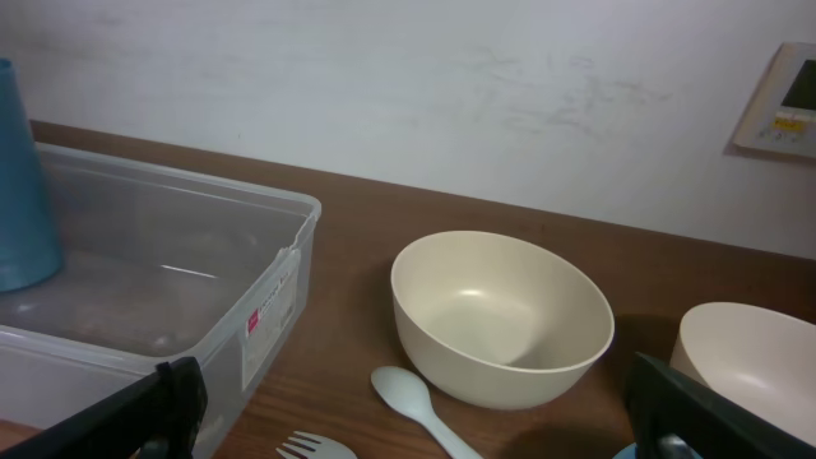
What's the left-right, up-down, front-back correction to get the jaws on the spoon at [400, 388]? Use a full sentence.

Seen from the gripper's frame, the fingertips reach the spoon at [400, 388] by moving 3 mm left, 154 mm down and 148 mm forward.

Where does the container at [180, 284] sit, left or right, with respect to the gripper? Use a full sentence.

In the photo, the container at [180, 284] is found to the left of the gripper.

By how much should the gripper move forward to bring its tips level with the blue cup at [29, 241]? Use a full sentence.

For the fingertips to be even with the blue cup at [29, 241], the arm must advance 223 mm.

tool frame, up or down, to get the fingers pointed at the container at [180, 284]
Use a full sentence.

In the gripper frame, pointing straight at the container at [180, 284] requires the gripper to move down.

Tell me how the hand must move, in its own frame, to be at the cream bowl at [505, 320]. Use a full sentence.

The hand-frame displacement from the fingertips to the cream bowl at [505, 320] is 91 mm right, 164 mm down and 239 mm forward.

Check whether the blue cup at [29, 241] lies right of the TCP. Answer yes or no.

No.

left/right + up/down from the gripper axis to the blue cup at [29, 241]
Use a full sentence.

To center the blue cup at [29, 241] on the tool axis, the gripper moves 304 mm left and 76 mm down.

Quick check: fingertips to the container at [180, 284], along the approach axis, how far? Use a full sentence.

Projected onto the approach axis, the distance from the fingertips to the container at [180, 284] comes to 241 mm.

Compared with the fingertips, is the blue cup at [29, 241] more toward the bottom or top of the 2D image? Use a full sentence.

The blue cup at [29, 241] is closer to the top edge than the fingertips.

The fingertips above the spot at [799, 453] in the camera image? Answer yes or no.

Yes.

